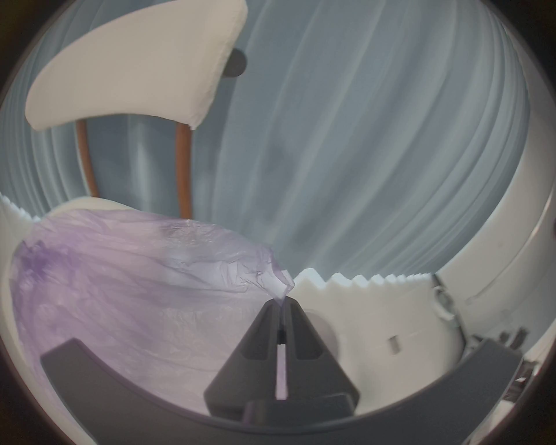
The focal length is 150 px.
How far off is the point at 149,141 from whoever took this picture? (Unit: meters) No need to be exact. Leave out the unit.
0.25

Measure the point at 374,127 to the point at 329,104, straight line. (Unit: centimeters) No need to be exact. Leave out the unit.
15

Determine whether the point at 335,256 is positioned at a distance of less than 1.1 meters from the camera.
Yes

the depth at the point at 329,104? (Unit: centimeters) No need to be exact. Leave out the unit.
29

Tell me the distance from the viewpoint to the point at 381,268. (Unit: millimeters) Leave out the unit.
923

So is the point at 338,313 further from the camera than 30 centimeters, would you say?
Yes

